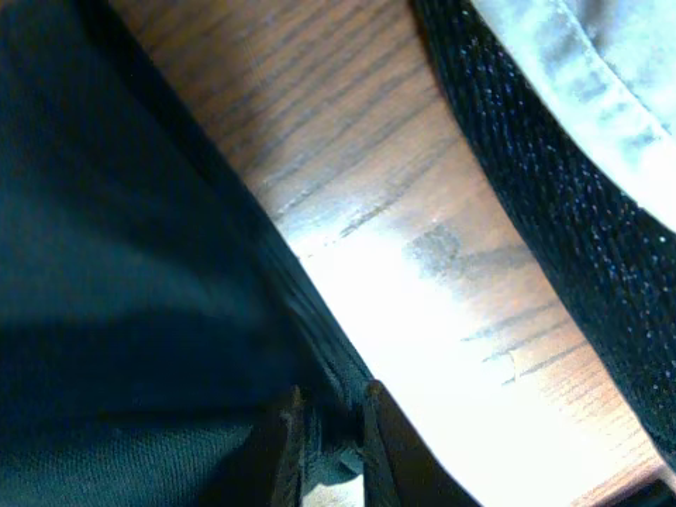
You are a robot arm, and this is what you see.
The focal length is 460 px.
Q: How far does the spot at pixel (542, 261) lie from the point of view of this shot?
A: 14 cm, roughly.
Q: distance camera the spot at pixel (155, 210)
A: It's 12 cm away.
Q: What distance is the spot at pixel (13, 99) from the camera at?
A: 10 cm from the camera.
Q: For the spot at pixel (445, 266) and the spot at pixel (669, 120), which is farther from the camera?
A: That's the spot at pixel (445, 266).
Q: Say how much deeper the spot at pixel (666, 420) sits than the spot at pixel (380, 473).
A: That's about 10 cm.
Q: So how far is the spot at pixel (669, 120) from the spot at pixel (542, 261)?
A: Just about 6 cm.
